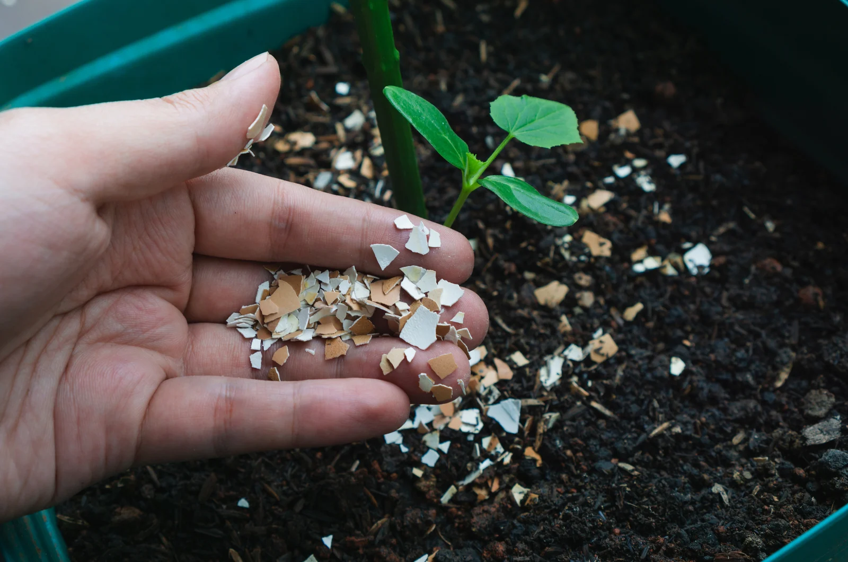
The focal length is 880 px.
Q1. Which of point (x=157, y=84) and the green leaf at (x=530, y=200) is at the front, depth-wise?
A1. green leaf at (x=530, y=200)

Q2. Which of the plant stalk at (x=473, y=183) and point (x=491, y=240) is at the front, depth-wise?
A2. plant stalk at (x=473, y=183)

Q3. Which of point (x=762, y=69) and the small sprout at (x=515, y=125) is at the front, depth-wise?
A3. small sprout at (x=515, y=125)

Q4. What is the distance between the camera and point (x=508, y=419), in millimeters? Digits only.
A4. 267

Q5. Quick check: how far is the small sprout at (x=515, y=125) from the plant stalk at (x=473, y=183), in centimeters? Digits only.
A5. 2.2

